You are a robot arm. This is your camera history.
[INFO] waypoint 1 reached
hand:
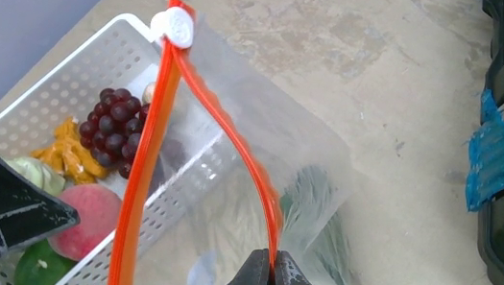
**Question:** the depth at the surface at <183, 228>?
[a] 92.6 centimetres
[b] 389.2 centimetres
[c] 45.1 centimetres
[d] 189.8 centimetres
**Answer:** c

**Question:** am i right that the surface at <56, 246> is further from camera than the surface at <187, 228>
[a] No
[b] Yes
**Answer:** a

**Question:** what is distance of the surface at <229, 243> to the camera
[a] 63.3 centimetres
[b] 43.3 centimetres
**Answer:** b

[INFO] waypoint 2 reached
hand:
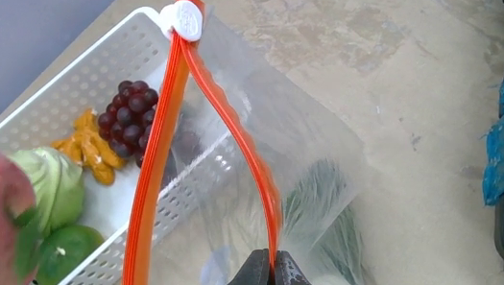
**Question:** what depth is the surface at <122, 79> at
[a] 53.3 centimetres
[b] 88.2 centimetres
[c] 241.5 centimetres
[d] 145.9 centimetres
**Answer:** a

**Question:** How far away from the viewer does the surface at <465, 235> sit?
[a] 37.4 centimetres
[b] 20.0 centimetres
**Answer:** a

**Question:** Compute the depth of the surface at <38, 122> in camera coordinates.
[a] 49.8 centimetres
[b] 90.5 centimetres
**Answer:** a

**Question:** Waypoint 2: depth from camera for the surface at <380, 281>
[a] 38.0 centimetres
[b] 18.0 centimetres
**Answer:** a

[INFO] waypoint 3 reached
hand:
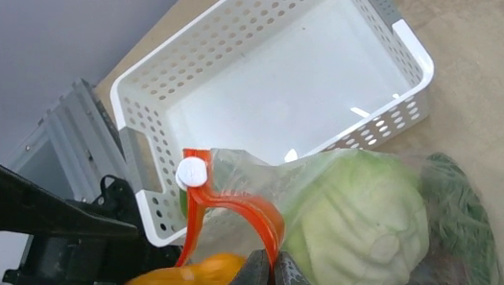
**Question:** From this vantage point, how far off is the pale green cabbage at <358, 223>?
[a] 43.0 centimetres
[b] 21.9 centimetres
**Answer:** b

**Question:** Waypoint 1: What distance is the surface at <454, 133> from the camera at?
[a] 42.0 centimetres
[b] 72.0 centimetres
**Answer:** a

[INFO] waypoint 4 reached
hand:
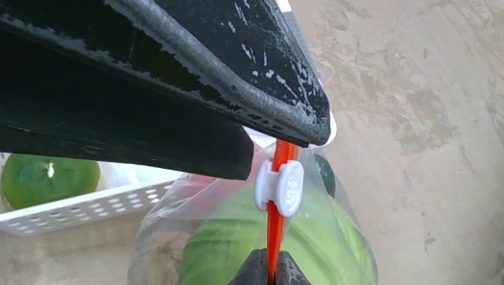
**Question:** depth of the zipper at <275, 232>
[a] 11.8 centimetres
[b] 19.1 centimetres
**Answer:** a

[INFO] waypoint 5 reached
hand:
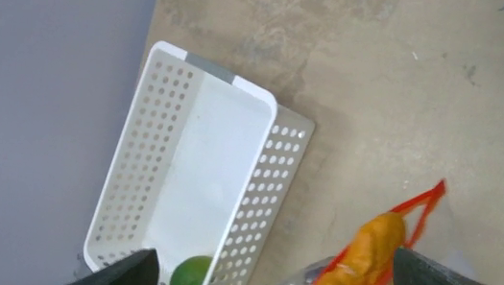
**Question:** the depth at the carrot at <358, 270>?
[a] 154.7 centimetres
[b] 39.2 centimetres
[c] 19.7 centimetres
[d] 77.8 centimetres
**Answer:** c

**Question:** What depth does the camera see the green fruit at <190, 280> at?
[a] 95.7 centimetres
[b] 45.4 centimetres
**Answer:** b

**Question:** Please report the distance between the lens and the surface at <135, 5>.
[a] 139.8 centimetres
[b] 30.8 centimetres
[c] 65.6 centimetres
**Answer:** c

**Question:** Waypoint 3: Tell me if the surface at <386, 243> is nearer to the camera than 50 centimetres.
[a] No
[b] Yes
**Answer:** b

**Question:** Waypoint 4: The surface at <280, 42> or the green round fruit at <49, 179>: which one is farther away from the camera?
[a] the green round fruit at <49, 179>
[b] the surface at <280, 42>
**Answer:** a

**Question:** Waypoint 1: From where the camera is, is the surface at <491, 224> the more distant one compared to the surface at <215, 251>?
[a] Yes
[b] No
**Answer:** b

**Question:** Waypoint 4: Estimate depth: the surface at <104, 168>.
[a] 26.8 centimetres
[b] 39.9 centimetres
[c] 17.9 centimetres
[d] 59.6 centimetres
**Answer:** b

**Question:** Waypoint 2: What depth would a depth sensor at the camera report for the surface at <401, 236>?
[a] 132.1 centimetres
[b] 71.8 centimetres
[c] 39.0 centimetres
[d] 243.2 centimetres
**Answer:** c

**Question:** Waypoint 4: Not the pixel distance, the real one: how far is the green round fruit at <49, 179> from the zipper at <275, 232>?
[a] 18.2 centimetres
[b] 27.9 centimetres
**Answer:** b

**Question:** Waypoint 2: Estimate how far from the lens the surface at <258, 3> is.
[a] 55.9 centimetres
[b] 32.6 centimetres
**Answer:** a

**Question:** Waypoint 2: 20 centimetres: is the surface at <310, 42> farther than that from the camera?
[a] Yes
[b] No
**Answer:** a

